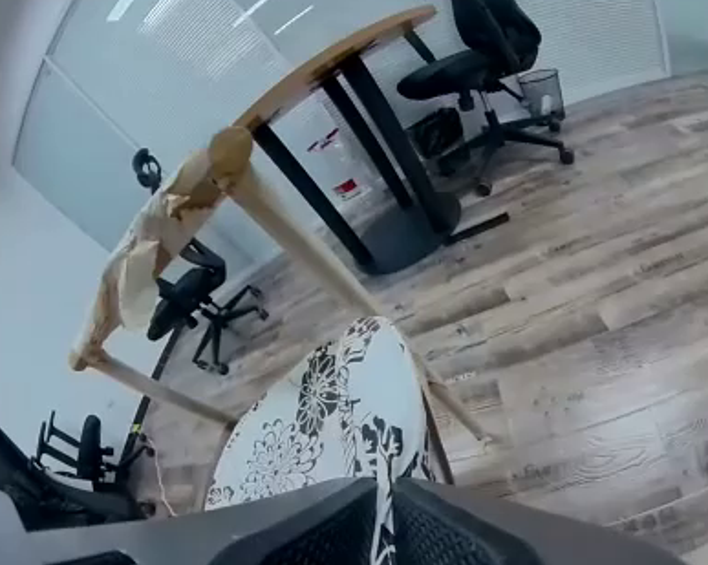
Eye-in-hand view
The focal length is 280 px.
<question>Who is nearer to the camera, the surface at x=480, y=209 or the surface at x=630, y=467?</question>
<answer>The surface at x=630, y=467.</answer>
<question>Depth of the surface at x=505, y=108 from the viewer?</question>
<answer>1.384 m.</answer>
<question>closer one? the surface at x=615, y=478 / the surface at x=427, y=308</question>
<answer>The surface at x=615, y=478.</answer>
